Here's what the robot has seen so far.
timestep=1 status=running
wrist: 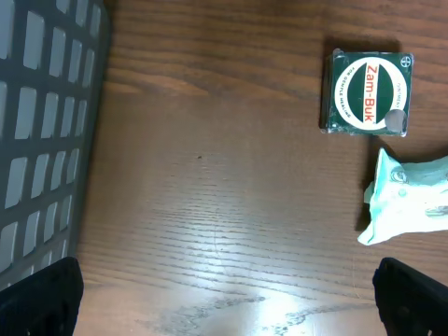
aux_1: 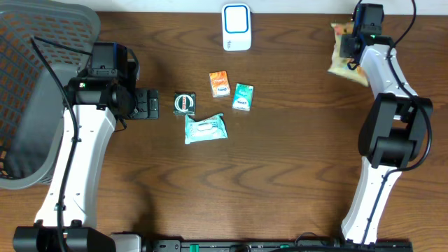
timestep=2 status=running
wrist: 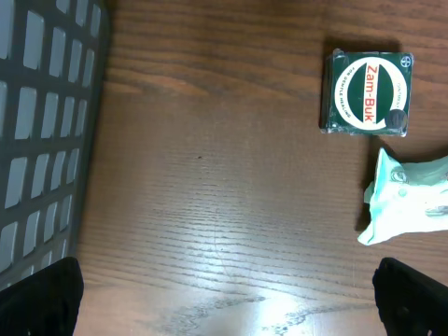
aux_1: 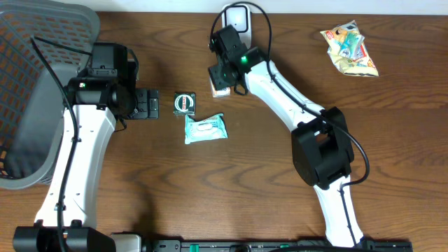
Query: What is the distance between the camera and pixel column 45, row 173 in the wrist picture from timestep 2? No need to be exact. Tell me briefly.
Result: I'd estimate 20 centimetres.
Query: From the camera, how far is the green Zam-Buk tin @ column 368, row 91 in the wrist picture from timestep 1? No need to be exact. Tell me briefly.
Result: I'd say 23 centimetres.
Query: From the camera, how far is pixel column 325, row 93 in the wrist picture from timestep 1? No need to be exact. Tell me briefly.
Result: I'd estimate 25 centimetres.
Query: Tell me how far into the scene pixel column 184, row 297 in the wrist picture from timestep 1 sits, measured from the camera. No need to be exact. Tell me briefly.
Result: Depth: 29 centimetres.
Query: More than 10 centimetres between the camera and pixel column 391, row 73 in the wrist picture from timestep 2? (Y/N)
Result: Y
